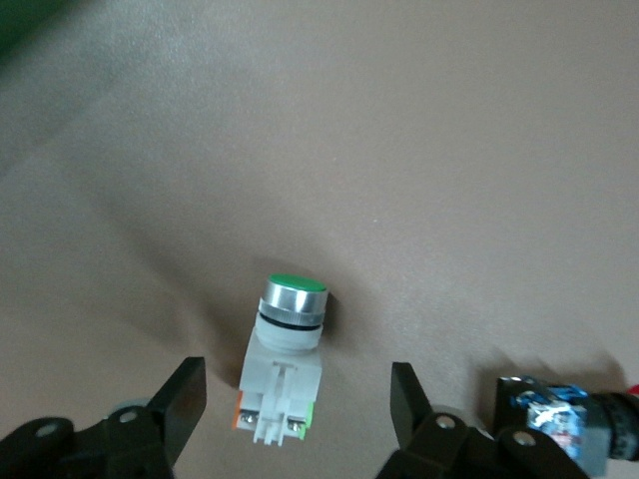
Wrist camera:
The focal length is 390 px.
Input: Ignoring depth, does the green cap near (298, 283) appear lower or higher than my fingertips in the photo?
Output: Higher.
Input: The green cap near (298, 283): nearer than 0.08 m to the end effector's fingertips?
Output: Yes.
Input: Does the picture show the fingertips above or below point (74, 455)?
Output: Above.
